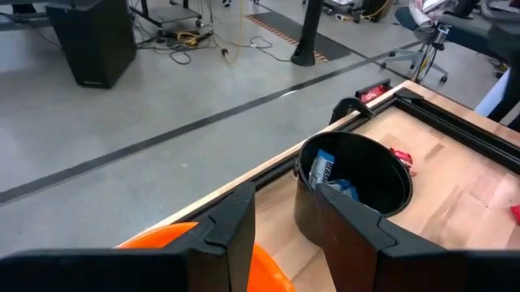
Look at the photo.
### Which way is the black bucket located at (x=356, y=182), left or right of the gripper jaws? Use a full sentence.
The black bucket located at (x=356, y=182) lies to the gripper's right.

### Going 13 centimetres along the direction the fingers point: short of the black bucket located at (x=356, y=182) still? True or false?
True

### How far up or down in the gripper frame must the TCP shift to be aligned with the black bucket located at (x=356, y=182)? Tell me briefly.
Go 14.2 centimetres down.

